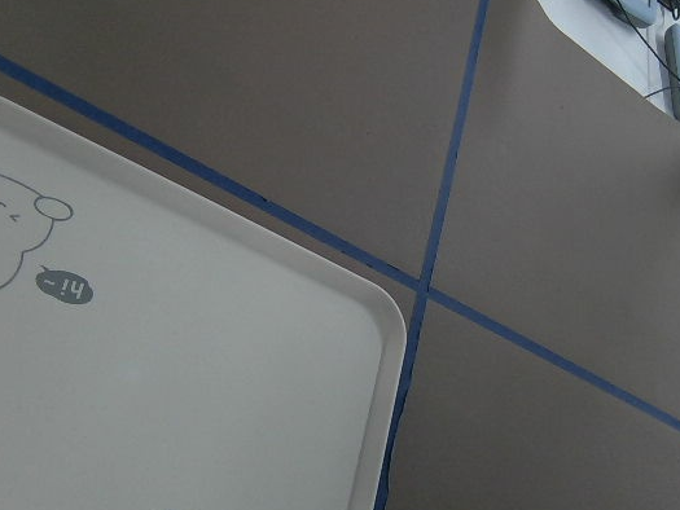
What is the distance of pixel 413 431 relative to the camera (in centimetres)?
39.7

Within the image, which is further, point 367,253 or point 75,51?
point 367,253

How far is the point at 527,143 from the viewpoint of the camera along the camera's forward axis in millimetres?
573

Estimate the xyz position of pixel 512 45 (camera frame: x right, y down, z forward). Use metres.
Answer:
(0.178, -0.216, 0.618)

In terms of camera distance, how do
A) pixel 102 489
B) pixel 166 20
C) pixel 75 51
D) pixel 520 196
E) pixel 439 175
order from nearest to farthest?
1. pixel 102 489
2. pixel 75 51
3. pixel 166 20
4. pixel 439 175
5. pixel 520 196

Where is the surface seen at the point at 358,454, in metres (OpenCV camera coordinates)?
(0.011, 0.123, 0.369)

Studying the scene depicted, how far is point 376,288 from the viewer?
407mm

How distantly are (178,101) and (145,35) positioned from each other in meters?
0.050

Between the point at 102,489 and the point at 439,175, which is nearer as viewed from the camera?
the point at 102,489

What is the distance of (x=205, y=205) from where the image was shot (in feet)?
1.209

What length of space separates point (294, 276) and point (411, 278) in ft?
0.314

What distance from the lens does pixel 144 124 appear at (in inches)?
15.03

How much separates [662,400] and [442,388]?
10.05 inches

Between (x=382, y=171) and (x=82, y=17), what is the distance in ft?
0.744

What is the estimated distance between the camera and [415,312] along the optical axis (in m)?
0.433

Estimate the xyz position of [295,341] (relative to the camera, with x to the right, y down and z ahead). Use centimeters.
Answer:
(-2.7, 5.4, 37.7)

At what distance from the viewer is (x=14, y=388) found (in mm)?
295

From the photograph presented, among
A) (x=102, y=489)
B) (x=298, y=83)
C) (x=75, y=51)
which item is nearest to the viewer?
(x=102, y=489)

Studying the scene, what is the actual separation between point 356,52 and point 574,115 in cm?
26.9

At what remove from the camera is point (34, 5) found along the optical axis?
14.71 inches

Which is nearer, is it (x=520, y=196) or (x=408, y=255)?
(x=408, y=255)

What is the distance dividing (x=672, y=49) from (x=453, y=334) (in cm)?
86.4

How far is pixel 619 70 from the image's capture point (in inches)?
37.11
